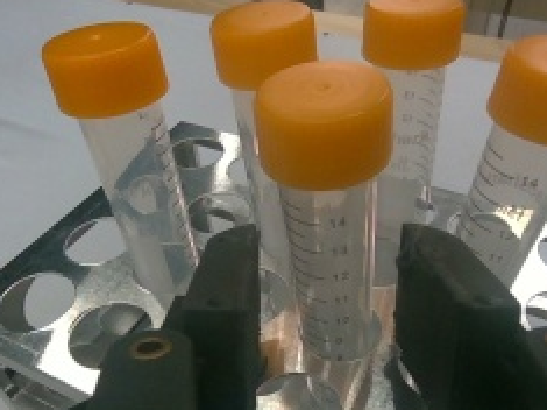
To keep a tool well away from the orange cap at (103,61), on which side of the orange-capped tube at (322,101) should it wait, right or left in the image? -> right
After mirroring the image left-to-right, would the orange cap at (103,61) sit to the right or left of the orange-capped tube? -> right
